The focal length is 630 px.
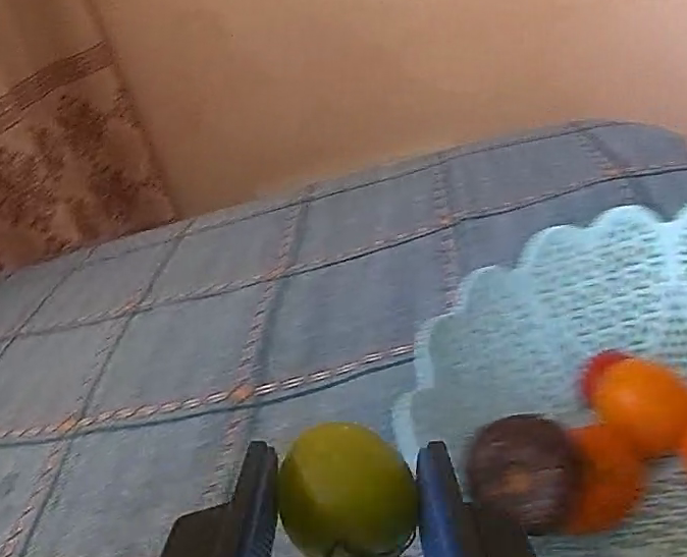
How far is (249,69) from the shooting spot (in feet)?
3.770

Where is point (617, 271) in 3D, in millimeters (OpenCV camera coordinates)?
(128, -4, 275)

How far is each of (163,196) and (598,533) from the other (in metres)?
1.196

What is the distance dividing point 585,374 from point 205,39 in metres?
1.072

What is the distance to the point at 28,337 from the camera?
48.6 centimetres

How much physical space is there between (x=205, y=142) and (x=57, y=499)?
3.329ft

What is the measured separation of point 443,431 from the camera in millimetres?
213

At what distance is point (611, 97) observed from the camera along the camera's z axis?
1089 mm

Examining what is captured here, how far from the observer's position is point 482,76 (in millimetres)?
1105

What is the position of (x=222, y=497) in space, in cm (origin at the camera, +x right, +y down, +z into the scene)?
(-5.8, 10.4, 28.4)

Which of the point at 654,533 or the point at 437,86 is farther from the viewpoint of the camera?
the point at 437,86

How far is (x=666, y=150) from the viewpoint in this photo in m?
0.422

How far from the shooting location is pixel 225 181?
128.1 centimetres

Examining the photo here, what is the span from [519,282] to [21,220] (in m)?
0.832

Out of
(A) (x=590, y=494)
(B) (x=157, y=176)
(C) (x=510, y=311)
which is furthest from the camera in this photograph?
(B) (x=157, y=176)

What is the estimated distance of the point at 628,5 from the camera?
0.990m

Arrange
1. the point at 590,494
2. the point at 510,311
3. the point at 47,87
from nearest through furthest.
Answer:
the point at 590,494, the point at 510,311, the point at 47,87

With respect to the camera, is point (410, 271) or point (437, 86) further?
point (437, 86)

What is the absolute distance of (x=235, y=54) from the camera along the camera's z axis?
1136mm

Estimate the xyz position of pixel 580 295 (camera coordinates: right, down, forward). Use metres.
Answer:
(0.109, 0.007, 0.275)

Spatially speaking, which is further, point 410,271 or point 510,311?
point 410,271

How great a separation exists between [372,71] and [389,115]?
92 millimetres

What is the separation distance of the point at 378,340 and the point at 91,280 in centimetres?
33.3
